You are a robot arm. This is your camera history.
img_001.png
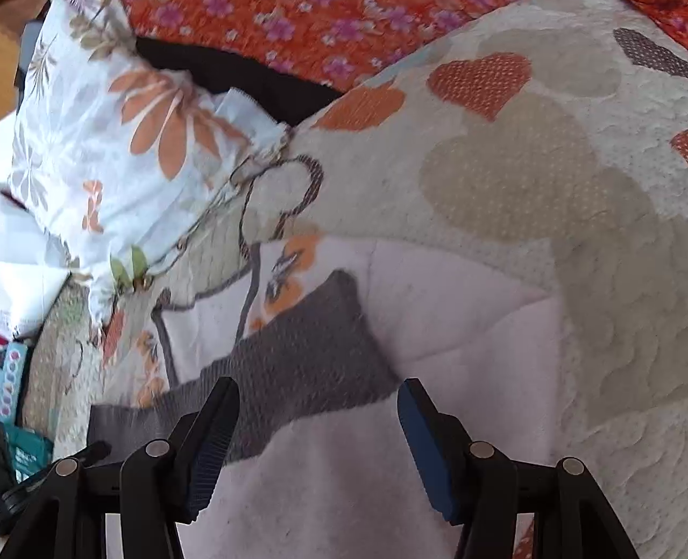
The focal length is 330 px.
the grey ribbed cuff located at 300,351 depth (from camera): 178mm
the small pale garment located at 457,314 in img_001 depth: 151mm
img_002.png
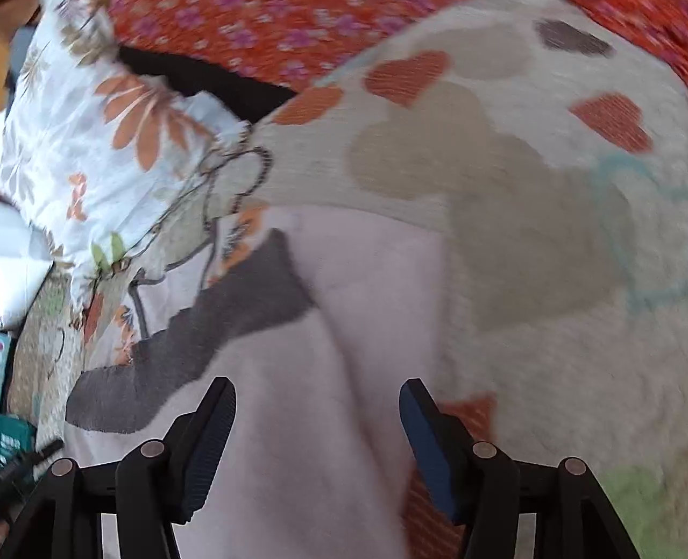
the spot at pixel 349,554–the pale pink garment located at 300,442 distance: 63mm
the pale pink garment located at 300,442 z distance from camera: 148mm
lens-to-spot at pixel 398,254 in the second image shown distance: 190mm
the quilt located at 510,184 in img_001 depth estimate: 164mm
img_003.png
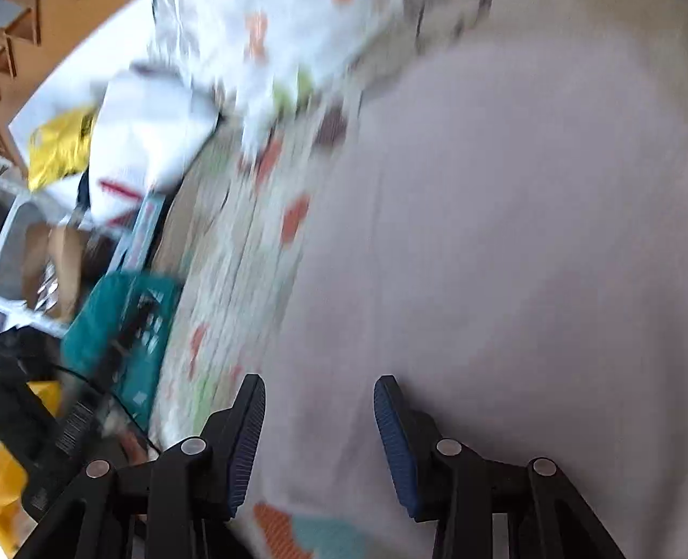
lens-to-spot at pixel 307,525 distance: 179mm
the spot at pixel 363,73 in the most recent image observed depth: 331mm
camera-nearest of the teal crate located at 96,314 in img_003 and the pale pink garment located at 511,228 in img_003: The pale pink garment
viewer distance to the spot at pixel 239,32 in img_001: 277mm
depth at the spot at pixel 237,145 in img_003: 684mm
